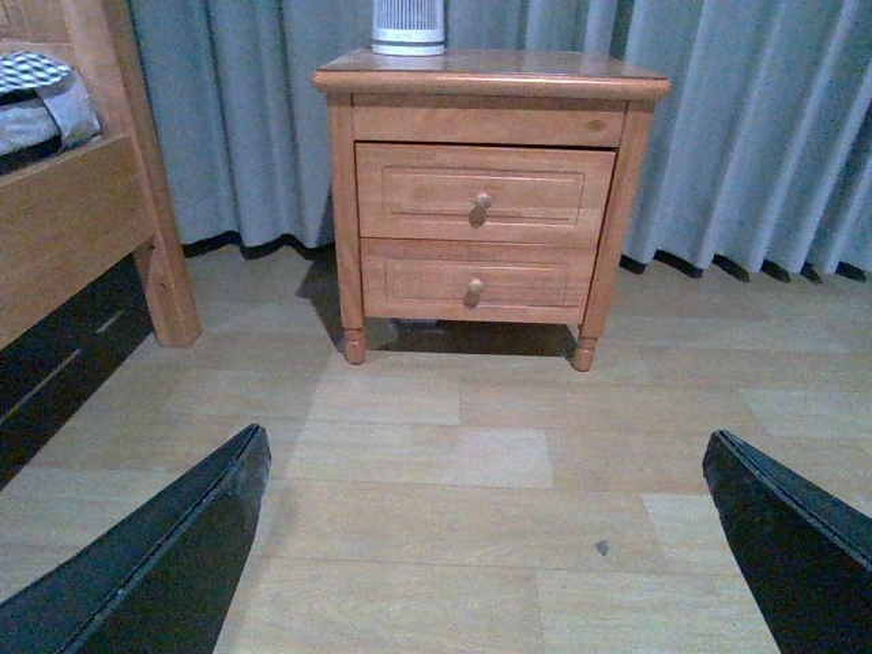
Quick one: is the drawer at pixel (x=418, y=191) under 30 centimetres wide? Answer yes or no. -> yes
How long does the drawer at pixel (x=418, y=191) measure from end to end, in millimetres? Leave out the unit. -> 353
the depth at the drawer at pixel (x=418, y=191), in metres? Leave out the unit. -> 0.78
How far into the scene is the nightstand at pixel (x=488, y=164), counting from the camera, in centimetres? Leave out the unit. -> 76
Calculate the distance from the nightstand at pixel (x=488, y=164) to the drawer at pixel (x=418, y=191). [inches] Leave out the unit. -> 4
